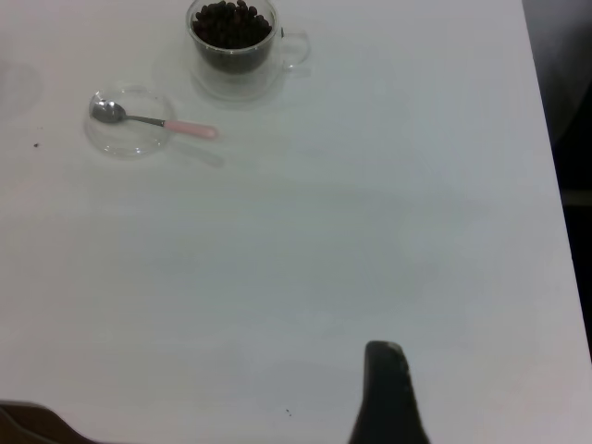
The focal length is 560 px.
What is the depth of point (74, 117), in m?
0.562
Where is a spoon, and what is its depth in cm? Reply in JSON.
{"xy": [105, 111], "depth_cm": 56.7}
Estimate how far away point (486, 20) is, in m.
0.657
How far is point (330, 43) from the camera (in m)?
0.628
